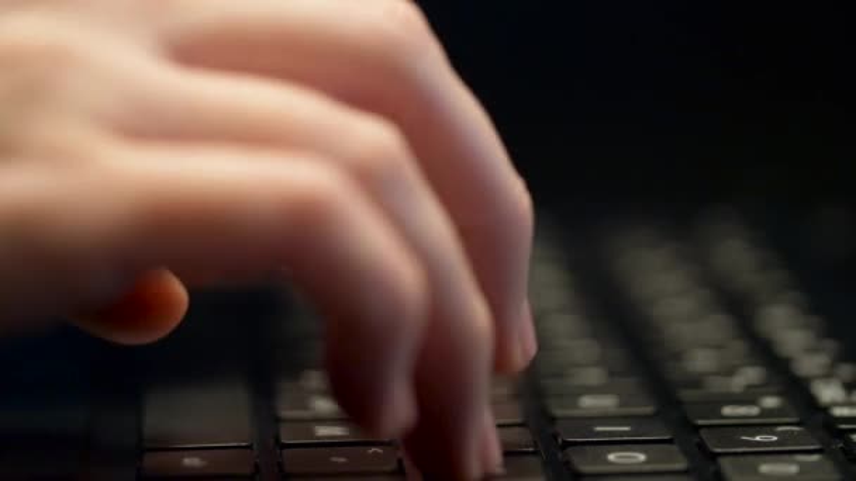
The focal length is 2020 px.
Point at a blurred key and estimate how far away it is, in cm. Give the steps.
Location: (758, 439)
Edge pixels: (701, 438), (820, 445)
Size in the image = √((820 - 701)² + (445 - 438)²) = 119 px
Actual size ≈ 1.5 cm
Depth = focal length · actual size / size in the image = 2020 · 1.5 / 119 = 25.5 cm
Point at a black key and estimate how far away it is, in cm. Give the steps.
Location: (625, 459)
Edge pixels: (565, 459), (686, 459)
Size in the image = 686 - 565 = 121 px
Actual size ≈ 1.5 cm
Depth = focal length · actual size / size in the image = 2020 · 1.5 / 121 = 25.0 cm
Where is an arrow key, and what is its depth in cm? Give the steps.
Location: (340, 460)
Edge pixels: (283, 462), (397, 459)
Size in the image = √((397 - 283)² + (462 - 459)²) = 114 px
Actual size ≈ 1.4 cm
Depth = focal length · actual size / size in the image = 2020 · 1.4 / 114 = 24.8 cm
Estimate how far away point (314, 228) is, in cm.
19.0
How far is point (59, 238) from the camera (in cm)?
18.4
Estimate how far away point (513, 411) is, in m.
0.277
